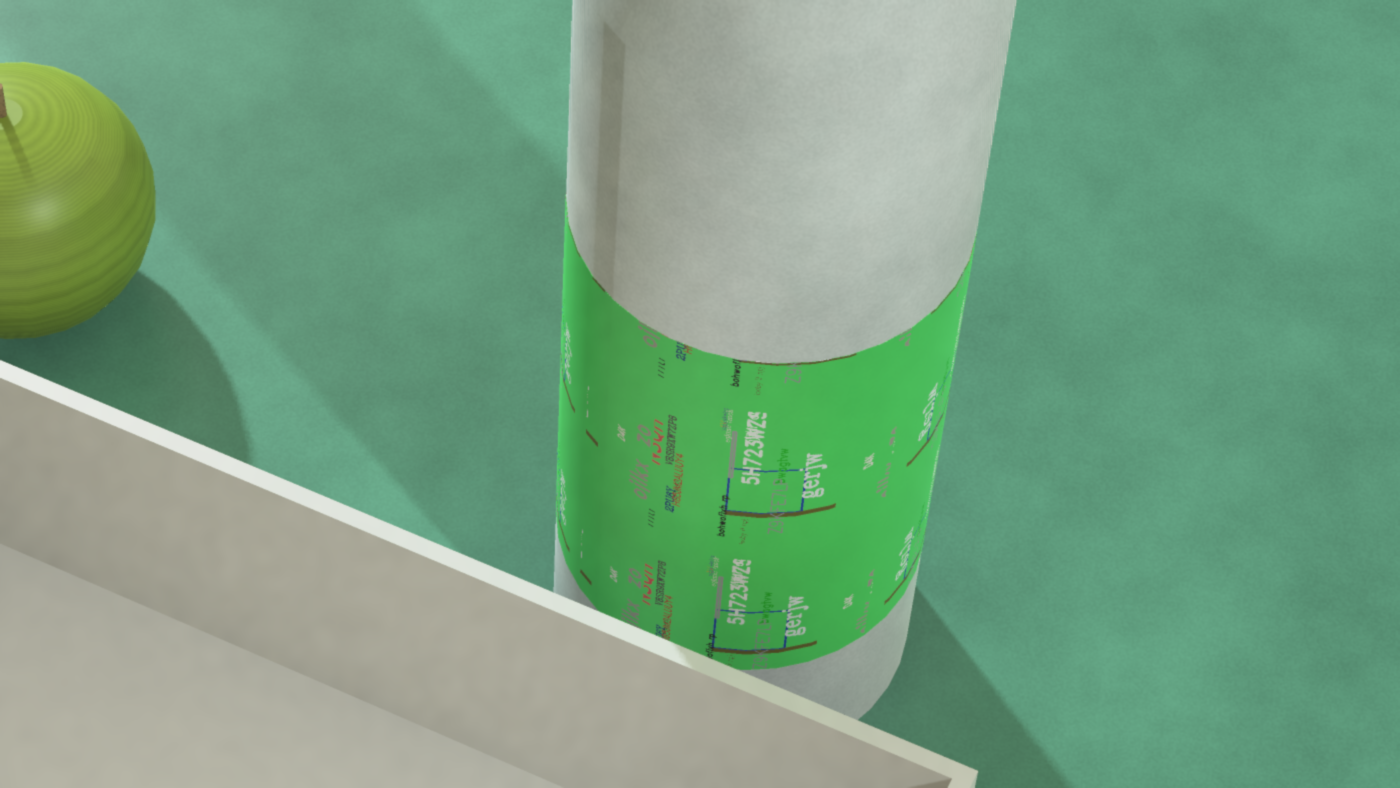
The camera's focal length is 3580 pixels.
Prompt: What's the distance to point (x=1189, y=762) from the camera position? Reply in plain English.
Response: Measured from the camera, point (x=1189, y=762) is 86.6 centimeters away.

Prompt: Is it the case that point (x=581, y=607) is closer to the camera than point (x=819, y=70)?
Response: No.

Prompt: So how far is point (x=718, y=739) from point (x=558, y=137)? Reply in plain English.
Response: The distance of point (x=718, y=739) from point (x=558, y=137) is about 23.4 centimeters.

Prompt: distance from camera to point (x=718, y=739)? Reply in plain English.
Response: The camera's distance to point (x=718, y=739) comes out to 80.2 centimeters.

Prompt: what depth is point (x=343, y=786) at
Reply in plain English.
Response: The depth at point (x=343, y=786) is 84.6 centimeters.

Prompt: Is point (x=1070, y=459) less than 140 centimeters from the camera?
Response: Yes.

